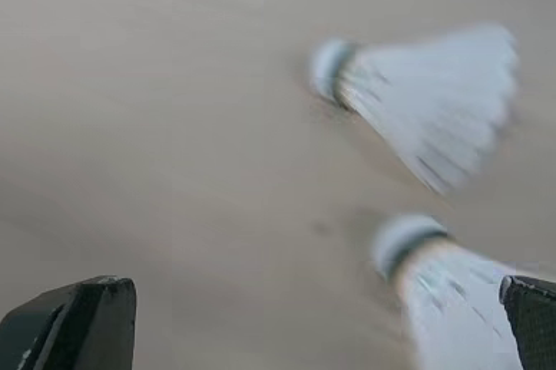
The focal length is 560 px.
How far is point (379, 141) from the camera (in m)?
0.214
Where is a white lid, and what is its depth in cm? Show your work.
Pixel: (331, 52)
Edges: (319, 95), (336, 38)
Size in the image = sqrt((336 - 319)**2 + (95 - 38)**2) = 59 px
Real size ~ 2.5 cm
Distance = focal length * real size / size in the image = 560 * 2.5 / 59 = 23.7 cm
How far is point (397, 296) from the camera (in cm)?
16.8
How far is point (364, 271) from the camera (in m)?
0.174
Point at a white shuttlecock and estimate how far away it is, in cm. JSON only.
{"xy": [433, 98], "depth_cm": 19.8}
